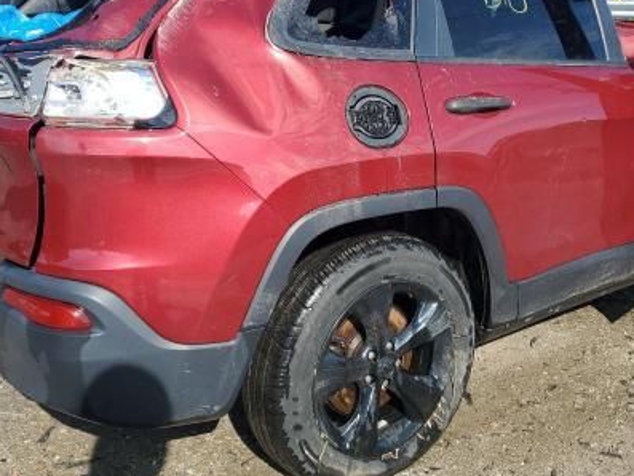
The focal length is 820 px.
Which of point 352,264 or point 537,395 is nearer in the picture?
point 352,264

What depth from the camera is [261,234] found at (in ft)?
7.60

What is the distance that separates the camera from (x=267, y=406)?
252cm

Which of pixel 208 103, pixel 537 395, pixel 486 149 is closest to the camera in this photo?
pixel 208 103

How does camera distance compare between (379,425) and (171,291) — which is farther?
(379,425)

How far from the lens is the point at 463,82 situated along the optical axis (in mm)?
2680

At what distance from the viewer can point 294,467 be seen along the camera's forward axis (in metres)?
2.62

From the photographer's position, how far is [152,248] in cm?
222

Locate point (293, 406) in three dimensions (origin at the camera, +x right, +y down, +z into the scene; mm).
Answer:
(-70, 509, 2531)

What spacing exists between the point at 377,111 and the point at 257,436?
3.56 ft

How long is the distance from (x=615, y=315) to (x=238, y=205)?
2519mm

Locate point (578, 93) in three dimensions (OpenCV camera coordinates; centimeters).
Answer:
(97, -54, 298)

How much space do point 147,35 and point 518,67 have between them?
131 centimetres

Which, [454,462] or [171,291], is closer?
[171,291]

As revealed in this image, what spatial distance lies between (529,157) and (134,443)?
1.75 m

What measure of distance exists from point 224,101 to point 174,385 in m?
0.80

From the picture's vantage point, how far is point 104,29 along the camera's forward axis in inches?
89.4

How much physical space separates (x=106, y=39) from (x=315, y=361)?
110 cm

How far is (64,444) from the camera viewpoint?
308 centimetres

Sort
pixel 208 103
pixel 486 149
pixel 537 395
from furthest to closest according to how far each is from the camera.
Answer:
pixel 537 395, pixel 486 149, pixel 208 103

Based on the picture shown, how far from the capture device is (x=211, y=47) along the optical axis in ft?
7.45

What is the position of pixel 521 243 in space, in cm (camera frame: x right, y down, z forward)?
(73, 2, 292)

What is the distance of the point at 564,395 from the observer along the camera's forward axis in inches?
131
